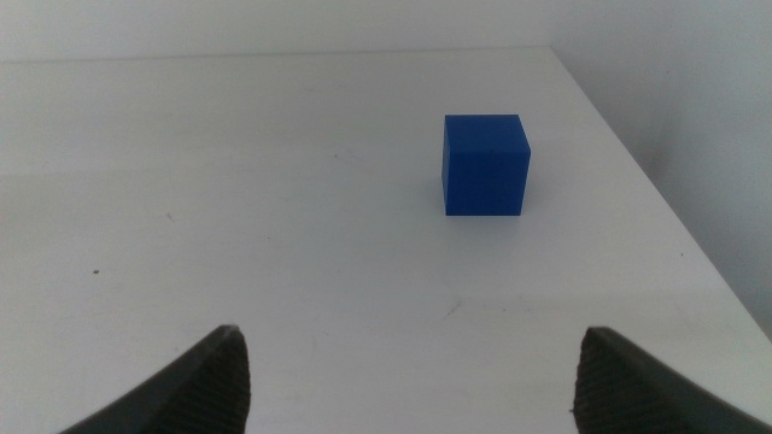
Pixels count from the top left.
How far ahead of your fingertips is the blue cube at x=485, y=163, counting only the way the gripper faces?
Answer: 24 centimeters.
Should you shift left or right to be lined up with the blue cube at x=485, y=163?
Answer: Right.
